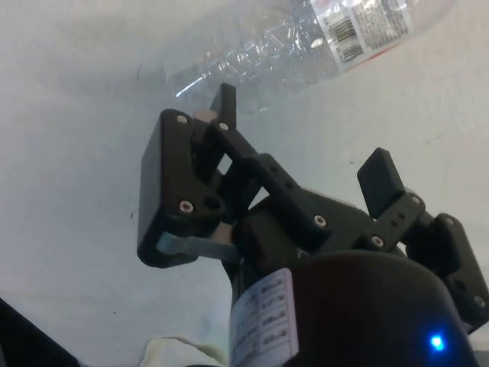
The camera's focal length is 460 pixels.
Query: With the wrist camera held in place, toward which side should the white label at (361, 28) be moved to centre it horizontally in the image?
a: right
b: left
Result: b: left
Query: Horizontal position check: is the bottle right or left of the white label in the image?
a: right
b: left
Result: b: left
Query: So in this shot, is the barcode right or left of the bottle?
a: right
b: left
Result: a: right
